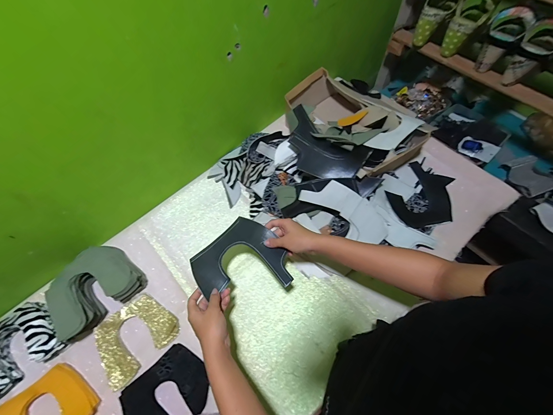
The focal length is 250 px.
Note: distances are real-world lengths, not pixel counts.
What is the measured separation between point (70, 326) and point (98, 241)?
19.2cm

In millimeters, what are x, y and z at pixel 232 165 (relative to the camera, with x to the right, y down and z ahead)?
(-123, -118, 711)

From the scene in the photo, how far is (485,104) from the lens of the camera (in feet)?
3.194

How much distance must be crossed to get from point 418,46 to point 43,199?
3.327ft

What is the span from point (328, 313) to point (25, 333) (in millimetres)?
632

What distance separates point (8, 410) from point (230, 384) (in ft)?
1.540

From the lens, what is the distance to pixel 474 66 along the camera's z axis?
2.242 ft

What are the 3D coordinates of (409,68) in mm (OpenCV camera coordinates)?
(570, -597, 1081)

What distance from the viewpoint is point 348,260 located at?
449 mm

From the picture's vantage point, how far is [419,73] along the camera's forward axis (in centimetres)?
108.2

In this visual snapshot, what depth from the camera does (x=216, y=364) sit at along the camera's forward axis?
374mm

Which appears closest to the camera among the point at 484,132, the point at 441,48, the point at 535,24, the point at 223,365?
the point at 223,365

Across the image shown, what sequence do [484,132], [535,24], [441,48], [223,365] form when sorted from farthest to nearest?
[484,132]
[441,48]
[535,24]
[223,365]

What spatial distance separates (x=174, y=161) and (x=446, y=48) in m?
0.803

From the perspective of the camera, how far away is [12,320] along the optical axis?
1.742ft

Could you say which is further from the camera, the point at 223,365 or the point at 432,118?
the point at 432,118

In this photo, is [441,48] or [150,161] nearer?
[150,161]

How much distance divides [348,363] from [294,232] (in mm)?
239

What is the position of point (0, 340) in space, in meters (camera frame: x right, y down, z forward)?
(-0.583, 0.280, 0.533)

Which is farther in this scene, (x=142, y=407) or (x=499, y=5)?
(x=499, y=5)

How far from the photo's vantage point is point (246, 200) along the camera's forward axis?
68.1 centimetres

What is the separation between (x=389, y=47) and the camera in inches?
32.40

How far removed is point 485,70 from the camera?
0.669 m
